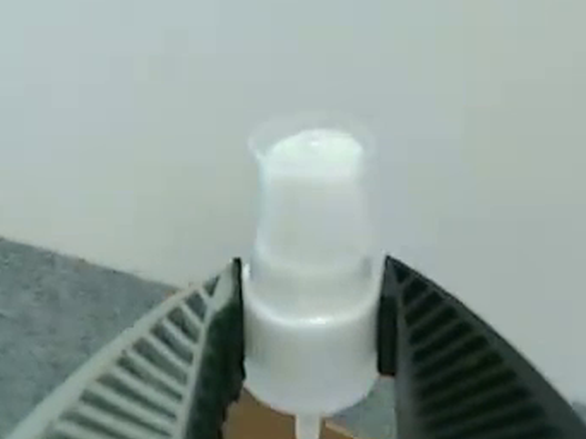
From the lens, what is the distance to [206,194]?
55.0cm

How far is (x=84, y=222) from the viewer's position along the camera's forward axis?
0.558 m

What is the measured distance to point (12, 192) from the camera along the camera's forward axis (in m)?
0.542

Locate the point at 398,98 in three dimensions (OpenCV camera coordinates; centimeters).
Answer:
(7.1, -8.1, 51.2)

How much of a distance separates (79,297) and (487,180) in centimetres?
29.6

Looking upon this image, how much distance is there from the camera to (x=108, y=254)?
0.574m

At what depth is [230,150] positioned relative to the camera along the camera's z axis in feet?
1.741

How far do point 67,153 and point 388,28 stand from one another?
0.229m

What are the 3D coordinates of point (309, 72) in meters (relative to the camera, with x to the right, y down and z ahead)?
(0.010, -0.096, 0.500)

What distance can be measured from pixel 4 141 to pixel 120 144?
74 millimetres

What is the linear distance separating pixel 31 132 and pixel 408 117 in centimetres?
25.0

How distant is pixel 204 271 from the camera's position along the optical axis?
1.924 ft

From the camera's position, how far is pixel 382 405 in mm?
575

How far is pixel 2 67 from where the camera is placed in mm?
492

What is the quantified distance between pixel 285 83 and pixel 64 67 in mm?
139

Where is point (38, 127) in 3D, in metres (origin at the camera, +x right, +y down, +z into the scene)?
(-0.165, -0.060, 0.516)

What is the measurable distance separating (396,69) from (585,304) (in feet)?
0.884

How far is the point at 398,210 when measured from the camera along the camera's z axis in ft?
1.847
